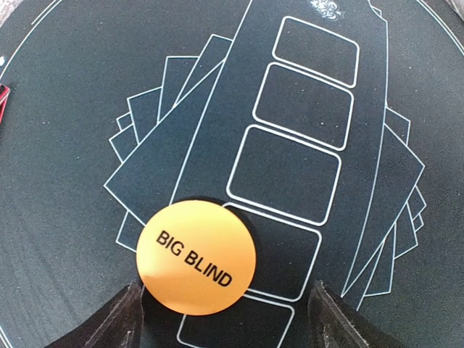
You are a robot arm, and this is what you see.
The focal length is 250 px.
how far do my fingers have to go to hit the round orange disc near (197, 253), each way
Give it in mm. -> That's 11 mm left, 20 mm up and 8 mm forward.
